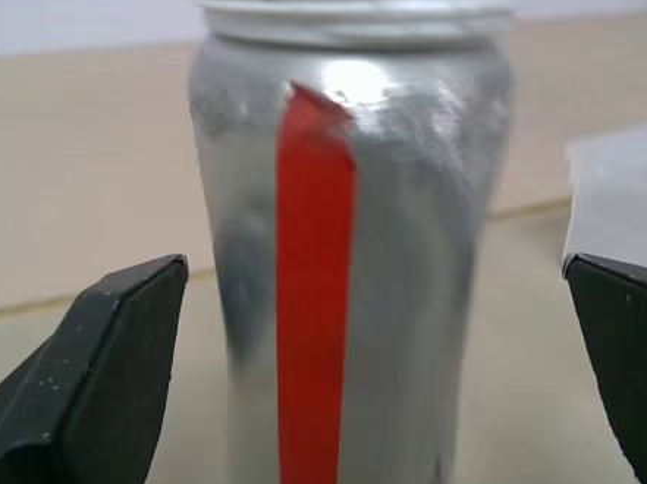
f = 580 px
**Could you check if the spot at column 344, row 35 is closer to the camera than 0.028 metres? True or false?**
false

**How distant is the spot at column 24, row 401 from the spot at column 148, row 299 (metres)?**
roughly 0.023 metres

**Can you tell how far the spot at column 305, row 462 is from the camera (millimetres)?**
roughly 76 millimetres

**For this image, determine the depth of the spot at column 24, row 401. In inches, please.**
roughly 2.4 inches

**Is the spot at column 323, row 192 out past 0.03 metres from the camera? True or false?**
true

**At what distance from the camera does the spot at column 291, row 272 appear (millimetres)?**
roughly 63 millimetres

